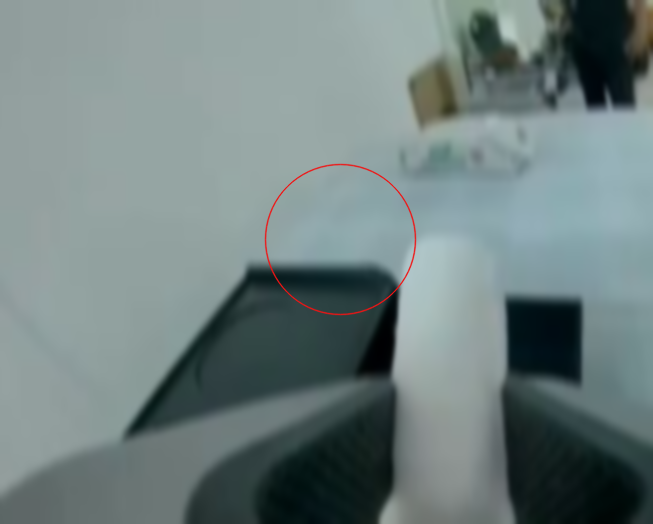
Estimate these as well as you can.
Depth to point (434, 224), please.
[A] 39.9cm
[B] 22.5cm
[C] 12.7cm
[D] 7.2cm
[A]
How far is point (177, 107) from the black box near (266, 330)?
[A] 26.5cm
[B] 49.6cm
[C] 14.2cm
[B]
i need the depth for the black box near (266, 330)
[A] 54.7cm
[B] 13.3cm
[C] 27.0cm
[C]
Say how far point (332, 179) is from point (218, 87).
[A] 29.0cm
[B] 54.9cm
[A]
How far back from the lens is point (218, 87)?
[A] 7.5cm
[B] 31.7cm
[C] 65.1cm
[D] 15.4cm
[C]
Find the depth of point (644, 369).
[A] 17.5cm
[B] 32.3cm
[A]
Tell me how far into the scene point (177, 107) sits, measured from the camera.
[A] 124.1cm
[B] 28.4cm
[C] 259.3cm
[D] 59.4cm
[D]
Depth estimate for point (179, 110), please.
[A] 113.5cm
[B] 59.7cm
[B]
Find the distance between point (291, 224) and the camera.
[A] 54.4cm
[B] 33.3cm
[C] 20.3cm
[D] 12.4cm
[A]
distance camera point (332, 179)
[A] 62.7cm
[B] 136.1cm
[A]
